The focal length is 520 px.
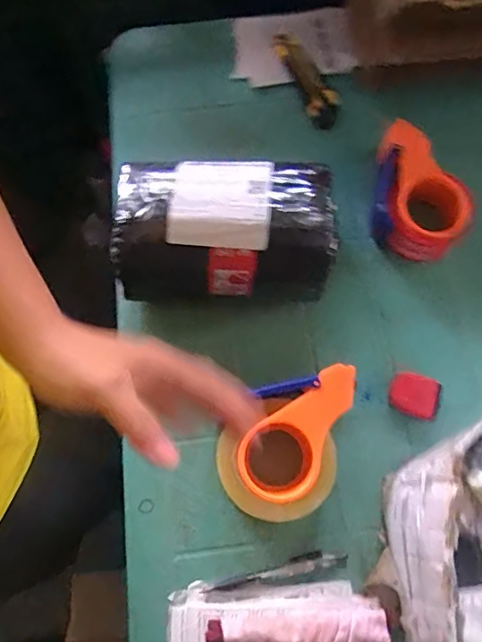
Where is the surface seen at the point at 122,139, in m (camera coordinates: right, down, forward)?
(-0.154, -0.237, 0.666)

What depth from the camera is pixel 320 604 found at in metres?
0.503

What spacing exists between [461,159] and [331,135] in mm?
204

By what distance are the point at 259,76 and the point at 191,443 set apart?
0.508 m

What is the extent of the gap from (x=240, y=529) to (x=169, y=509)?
0.246 feet

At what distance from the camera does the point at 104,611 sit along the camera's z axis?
3.213ft

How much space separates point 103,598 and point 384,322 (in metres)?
0.760

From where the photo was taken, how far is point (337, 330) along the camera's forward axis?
1.936ft

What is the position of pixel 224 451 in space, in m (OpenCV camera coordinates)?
(-0.015, 0.125, 0.505)

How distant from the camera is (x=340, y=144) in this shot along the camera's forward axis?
2.194 ft

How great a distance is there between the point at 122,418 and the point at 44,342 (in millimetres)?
68

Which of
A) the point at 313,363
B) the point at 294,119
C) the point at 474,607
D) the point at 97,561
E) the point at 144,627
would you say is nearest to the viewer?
the point at 474,607

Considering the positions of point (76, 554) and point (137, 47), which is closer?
point (137, 47)

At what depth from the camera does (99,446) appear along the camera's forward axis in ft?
3.350

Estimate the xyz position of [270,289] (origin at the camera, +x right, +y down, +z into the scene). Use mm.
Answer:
(33, -36, 576)

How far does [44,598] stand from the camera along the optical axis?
120.1 cm

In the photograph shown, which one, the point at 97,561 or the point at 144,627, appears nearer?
the point at 144,627

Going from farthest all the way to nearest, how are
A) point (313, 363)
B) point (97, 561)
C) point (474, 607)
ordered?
point (97, 561), point (313, 363), point (474, 607)

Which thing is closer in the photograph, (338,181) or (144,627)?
(144,627)

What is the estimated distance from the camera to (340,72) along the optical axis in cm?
73.9

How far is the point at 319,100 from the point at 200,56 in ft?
0.651

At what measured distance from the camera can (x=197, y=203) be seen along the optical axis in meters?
0.527

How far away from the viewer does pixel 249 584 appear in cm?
51.4
